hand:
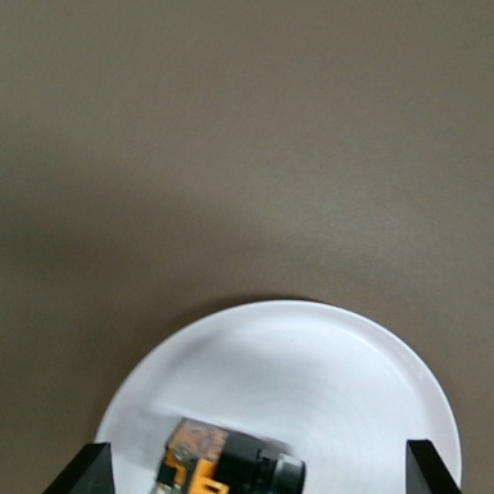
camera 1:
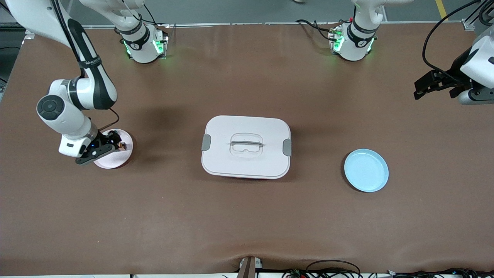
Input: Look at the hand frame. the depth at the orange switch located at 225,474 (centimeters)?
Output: 22.3
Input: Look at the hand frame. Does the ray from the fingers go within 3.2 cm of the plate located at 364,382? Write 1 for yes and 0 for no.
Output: 0
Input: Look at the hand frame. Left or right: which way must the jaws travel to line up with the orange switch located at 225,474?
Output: left
